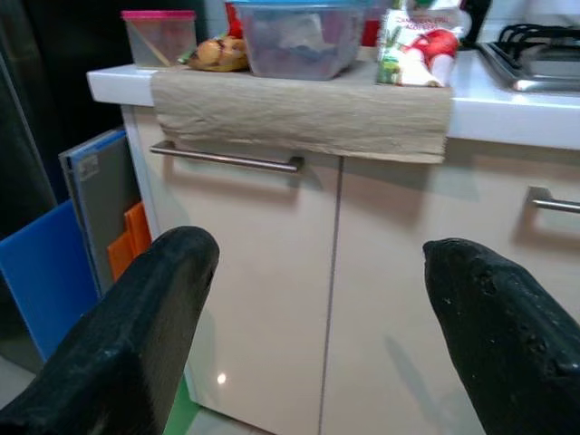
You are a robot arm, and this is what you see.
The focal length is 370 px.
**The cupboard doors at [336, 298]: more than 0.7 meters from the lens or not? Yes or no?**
No

